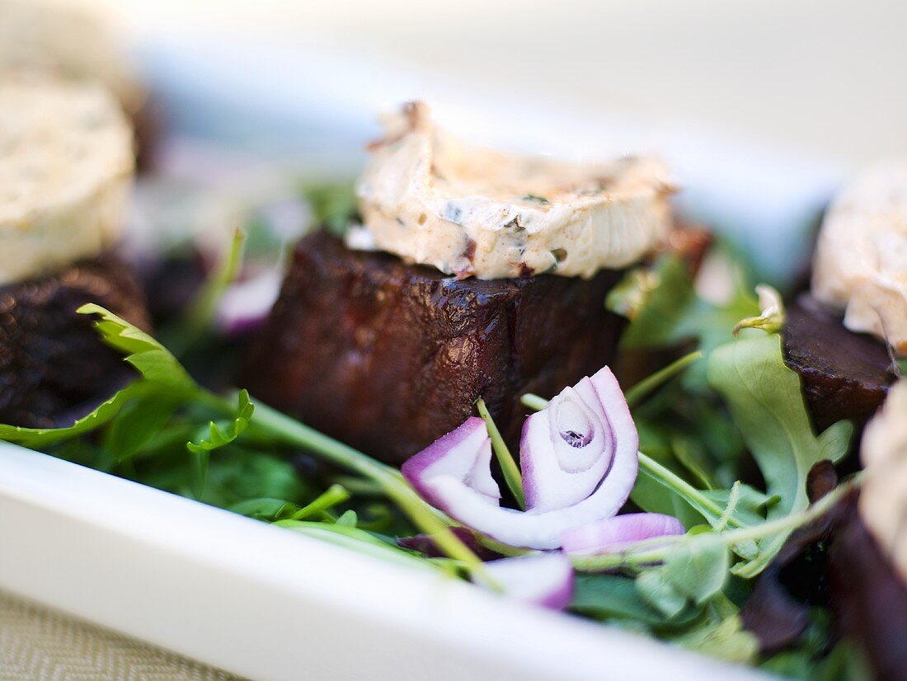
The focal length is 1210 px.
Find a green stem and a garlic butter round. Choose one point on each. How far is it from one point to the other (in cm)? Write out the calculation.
Green stem: pixel (726, 537), depth ≈ 15.4 cm
Garlic butter round: pixel (505, 207), depth ≈ 16.8 cm
Difference in the image plane ≈ 5.1 cm
Depth difference = 16.8 - 15.4 = 1.4 cm
Distance = sqrt(difference in the image plane^2 + depth difference^2) = sqrt(5.1^2 + 1.4^2) = 5.3 cm
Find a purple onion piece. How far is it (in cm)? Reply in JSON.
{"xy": [541, 471], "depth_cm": 16.3}
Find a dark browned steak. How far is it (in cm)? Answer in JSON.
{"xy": [420, 346], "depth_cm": 17.3}
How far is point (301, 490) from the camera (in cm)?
18.1
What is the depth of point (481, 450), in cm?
16.4
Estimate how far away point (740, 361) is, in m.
0.17
